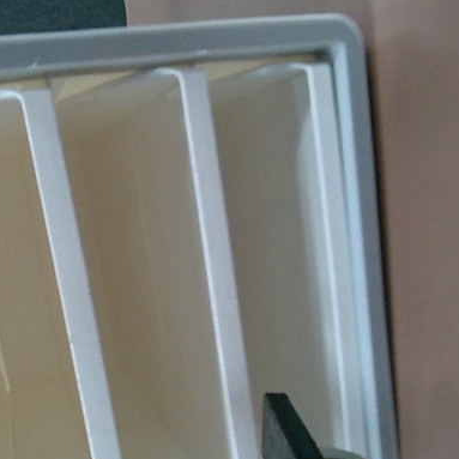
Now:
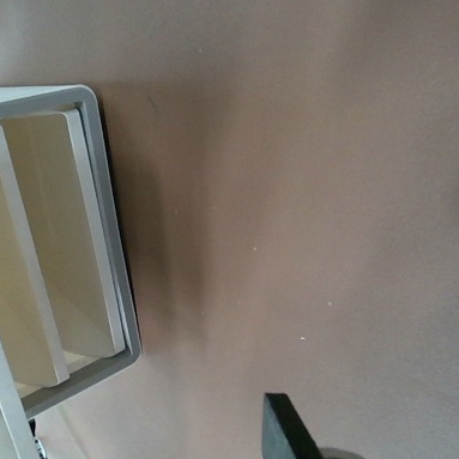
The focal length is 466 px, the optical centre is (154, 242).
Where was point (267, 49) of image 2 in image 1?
out of view
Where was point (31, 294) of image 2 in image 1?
[220, 393]
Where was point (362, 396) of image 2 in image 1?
out of view
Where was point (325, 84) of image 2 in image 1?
out of view
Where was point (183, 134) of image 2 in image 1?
out of view
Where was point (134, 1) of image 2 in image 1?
out of view
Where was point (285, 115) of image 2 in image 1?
out of view
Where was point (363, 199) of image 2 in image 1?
out of view
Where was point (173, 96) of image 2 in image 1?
out of view
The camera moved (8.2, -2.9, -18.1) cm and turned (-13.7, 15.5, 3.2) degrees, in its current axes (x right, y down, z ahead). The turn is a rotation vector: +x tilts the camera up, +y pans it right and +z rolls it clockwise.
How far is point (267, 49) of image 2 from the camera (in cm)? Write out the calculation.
Match in image 1: out of view, so can't triangulate
Depth by eye ≈ 22.7 cm
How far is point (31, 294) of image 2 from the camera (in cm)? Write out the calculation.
Match in image 1: (220, 393)
Lens distortion: small
With the camera's turn undone = (220, 393) rotated by (13.7, -15.5, -3.2) degrees = (97, 276)
Shift in x = 97 − 31 = 66 px
Pixels from centre = 97 − 154 = -57 px
Depth = (focal length × move right − pixels from centre × move ahead) ÷ shift = (466 × 8.2 − (-57) × (-18.1)) ÷ 66 = (3821.2 − 1031.7) ÷ 66 = 2789.5 ÷ 66 = 42.3 cm
